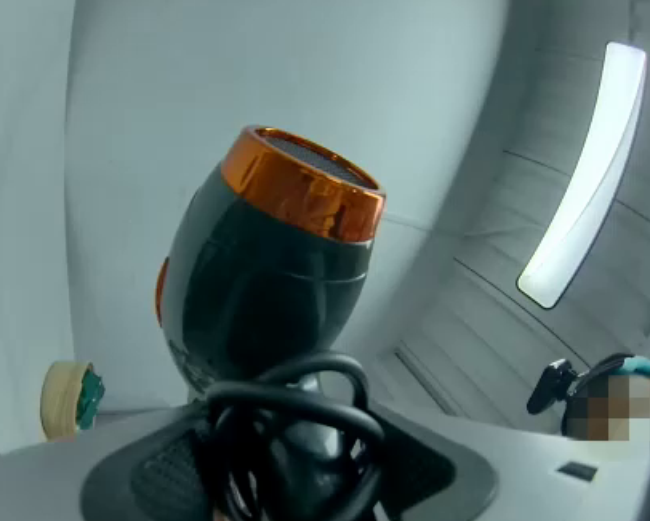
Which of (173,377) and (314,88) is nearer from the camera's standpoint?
(314,88)

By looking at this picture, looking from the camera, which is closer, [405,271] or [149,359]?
[149,359]

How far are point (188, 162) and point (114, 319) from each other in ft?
1.882

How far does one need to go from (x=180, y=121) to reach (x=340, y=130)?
18.17 inches

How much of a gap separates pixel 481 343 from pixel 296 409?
1.608 metres

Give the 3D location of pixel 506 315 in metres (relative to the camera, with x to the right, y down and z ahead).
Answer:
(1.028, 0.279, 1.206)

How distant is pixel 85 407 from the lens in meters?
0.304

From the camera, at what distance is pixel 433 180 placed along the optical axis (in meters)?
1.042

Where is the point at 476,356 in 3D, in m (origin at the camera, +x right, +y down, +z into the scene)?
(0.930, 0.554, 1.304)

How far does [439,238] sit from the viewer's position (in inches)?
50.39

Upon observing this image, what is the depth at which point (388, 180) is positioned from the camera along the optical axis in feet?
3.007

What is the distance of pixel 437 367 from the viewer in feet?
4.871

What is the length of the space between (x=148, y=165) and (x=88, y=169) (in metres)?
0.154

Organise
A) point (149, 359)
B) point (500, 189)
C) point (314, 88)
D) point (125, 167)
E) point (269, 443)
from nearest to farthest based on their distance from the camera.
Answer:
point (269, 443) < point (125, 167) < point (314, 88) < point (149, 359) < point (500, 189)

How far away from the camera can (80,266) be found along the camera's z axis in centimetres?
48.8

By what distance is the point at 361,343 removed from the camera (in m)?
1.432

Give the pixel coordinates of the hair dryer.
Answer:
(268, 279)

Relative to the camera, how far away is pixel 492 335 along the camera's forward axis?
1.254 meters
